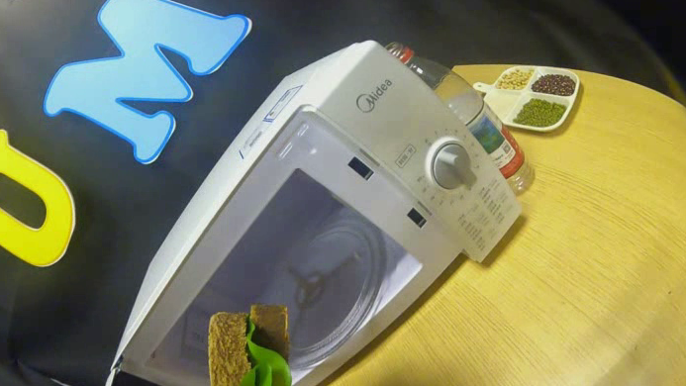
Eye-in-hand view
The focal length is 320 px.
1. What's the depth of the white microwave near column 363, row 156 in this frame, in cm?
21.9 centimetres
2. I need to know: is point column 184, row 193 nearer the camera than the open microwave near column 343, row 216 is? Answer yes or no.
no
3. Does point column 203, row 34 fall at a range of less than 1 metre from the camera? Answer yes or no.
yes
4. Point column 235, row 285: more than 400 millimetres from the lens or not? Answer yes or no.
no
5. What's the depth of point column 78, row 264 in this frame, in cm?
49.0 centimetres
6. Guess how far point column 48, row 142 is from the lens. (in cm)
42.1 centimetres
